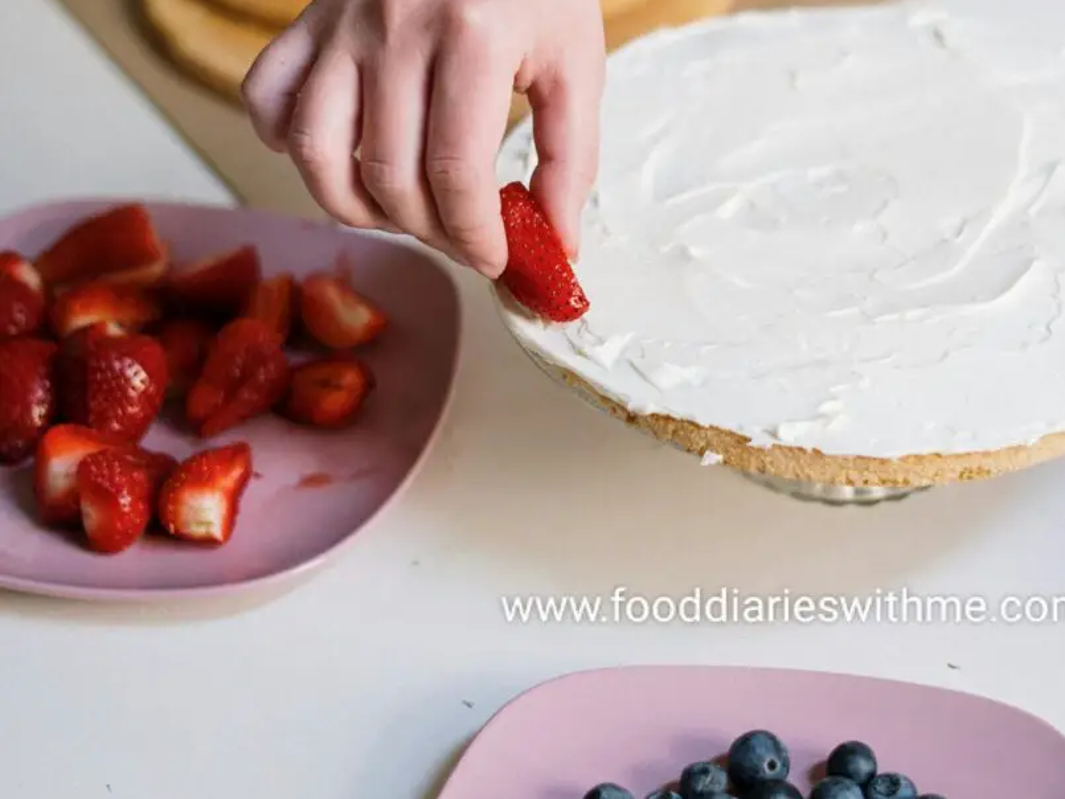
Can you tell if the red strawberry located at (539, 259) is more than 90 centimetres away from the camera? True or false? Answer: false
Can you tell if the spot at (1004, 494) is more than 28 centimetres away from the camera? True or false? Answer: true
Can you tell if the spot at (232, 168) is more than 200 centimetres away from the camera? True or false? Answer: false
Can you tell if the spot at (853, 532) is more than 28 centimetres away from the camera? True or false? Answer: true
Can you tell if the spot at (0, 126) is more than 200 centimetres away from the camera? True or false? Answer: false
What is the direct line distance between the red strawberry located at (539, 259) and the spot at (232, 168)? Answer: Around 22.5 centimetres, point to point.
